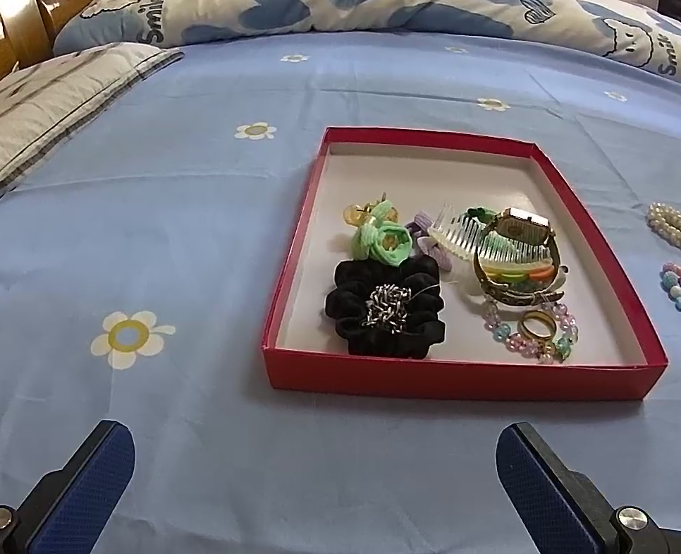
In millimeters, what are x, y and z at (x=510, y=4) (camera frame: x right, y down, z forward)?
(390, -618, 792)

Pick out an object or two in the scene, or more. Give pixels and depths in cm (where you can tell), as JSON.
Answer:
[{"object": "ring", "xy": [537, 328]}, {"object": "pearl bracelet", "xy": [678, 229]}, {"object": "red tray", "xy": [467, 386], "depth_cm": 19.1}, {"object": "watch", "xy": [519, 254], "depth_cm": 26.1}, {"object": "blue-and-white quilt", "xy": [407, 3], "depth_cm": 80.7}, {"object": "black scrunchie", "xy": [385, 308], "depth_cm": 22.6}]

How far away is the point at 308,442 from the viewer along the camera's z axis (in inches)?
7.14

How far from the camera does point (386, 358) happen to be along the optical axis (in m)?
0.18

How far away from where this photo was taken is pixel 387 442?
181 mm

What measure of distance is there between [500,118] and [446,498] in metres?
0.47

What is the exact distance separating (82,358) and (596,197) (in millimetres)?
441

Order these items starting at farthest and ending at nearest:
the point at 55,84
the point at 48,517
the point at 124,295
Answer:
the point at 55,84, the point at 124,295, the point at 48,517

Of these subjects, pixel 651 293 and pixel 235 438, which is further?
pixel 651 293

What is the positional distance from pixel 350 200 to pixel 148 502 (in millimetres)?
262

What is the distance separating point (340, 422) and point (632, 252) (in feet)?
0.93

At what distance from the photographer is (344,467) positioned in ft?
0.56

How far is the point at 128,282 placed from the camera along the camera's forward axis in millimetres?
264

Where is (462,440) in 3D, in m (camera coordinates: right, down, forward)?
(0.056, 0.073, 0.181)

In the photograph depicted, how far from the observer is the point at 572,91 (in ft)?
2.03

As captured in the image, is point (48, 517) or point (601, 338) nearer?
point (48, 517)

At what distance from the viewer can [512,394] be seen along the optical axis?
0.631 feet

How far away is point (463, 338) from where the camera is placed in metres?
0.23
